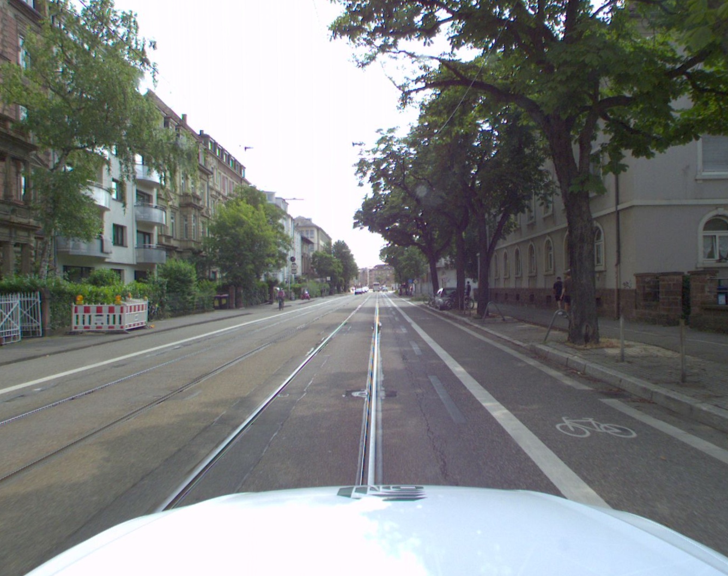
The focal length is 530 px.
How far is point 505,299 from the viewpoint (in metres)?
36.4

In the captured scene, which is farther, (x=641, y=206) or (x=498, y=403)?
(x=641, y=206)

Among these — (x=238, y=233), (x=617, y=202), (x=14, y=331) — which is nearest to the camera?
(x=14, y=331)

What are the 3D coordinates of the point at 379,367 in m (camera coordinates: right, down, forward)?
(0.31, 1.50, 10.12)

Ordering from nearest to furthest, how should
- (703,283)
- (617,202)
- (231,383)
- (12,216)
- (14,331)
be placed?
(231,383) < (703,283) < (14,331) < (617,202) < (12,216)

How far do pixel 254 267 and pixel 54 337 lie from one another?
30.6 m

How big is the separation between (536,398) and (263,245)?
4061 centimetres

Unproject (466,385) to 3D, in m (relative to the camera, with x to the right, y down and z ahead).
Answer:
(1.59, 1.49, 8.14)

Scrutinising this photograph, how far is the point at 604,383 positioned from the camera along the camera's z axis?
8.62 meters

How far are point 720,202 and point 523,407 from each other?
1553cm

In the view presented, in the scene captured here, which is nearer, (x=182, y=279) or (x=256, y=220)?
(x=182, y=279)

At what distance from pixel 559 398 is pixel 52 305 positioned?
17.4 metres

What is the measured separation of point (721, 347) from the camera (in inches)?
415

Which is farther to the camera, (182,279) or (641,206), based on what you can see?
(182,279)

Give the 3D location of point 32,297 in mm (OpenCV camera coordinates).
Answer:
(-10989, 322, 17793)

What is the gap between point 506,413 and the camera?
6429mm

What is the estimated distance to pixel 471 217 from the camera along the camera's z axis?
28822 mm

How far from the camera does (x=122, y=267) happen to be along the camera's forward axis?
35.5 metres

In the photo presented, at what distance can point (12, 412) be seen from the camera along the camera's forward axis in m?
7.10

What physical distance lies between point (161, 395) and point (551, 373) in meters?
6.62

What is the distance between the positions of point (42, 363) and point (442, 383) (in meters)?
9.42

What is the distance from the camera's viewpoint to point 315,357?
1175cm

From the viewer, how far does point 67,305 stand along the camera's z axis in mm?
19313
